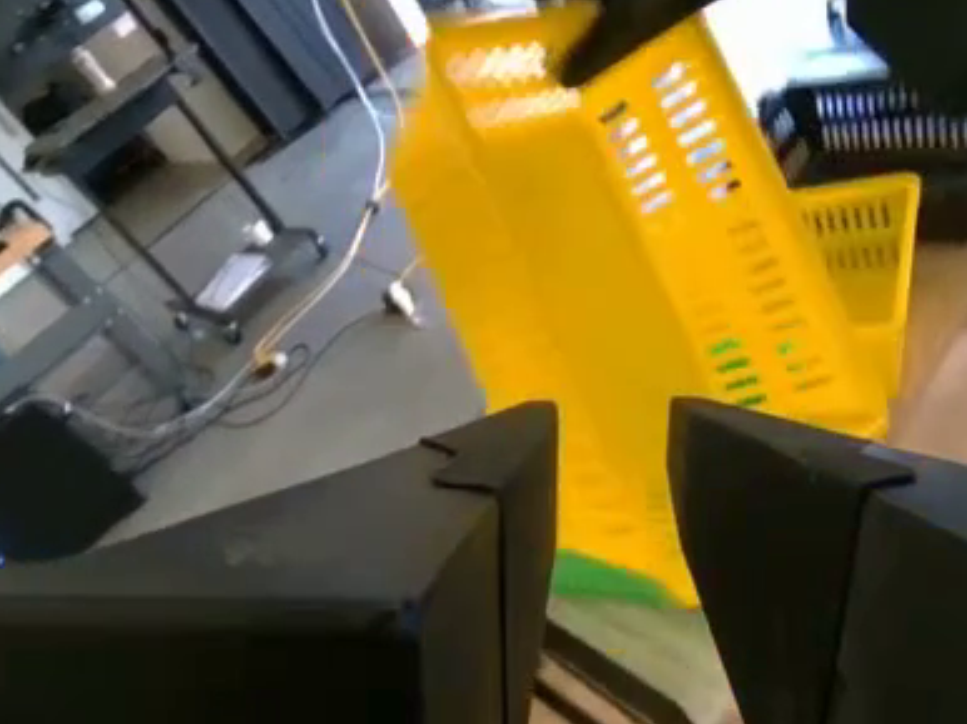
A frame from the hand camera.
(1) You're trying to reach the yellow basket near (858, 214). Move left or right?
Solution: I'd say right.
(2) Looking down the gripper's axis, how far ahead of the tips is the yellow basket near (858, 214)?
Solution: That'd be 33.9 centimeters.
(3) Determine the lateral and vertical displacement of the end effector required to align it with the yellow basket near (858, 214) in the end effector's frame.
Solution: You'd move 16.7 centimeters to the right and 5.0 centimeters down.
